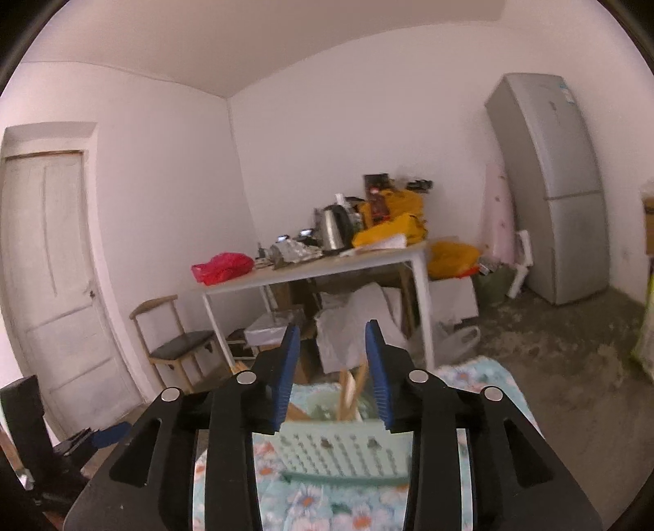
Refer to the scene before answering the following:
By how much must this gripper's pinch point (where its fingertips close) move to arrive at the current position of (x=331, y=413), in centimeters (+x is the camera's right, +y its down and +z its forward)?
(-0.4, 15.4, 16.1)

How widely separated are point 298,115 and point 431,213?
61.98 inches

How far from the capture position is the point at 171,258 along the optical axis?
1.601 m

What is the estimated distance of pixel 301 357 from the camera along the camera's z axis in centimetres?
135.9

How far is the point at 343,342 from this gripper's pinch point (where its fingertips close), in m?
1.385

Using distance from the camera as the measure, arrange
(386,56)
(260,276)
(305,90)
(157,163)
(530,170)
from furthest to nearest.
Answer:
(305,90) > (386,56) > (157,163) > (530,170) > (260,276)

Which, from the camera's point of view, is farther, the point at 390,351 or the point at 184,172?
the point at 184,172

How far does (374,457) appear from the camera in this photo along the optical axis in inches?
9.52

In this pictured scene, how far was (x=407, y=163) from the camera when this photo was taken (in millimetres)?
1905

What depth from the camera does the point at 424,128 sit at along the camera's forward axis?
1.789 meters

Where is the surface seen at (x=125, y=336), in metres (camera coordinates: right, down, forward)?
(-1.343, 0.438, 1.158)

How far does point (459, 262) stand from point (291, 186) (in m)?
1.638

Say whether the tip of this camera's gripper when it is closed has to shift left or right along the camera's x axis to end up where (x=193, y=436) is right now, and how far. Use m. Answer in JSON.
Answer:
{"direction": "left", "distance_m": 0.044}

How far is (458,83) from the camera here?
5.153 ft

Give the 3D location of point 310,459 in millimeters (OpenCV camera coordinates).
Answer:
(-32, 260, 269)

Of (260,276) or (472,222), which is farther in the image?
(472,222)

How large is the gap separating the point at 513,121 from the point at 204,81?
287.4 cm

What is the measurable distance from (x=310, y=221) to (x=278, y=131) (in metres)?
1.013

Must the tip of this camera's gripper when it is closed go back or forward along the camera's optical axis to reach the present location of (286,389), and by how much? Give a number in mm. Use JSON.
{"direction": "back", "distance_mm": 48}

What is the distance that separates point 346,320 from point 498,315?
108.9cm

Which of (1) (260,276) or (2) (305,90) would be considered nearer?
(1) (260,276)

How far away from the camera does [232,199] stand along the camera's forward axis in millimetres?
2341

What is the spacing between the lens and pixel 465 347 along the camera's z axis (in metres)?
0.981

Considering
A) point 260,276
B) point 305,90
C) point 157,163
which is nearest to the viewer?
point 260,276

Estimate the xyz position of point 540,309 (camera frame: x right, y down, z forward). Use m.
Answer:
(1.450, 0.287, 1.313)

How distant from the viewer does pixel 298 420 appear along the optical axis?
260mm

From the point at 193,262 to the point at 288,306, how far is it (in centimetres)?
88.6
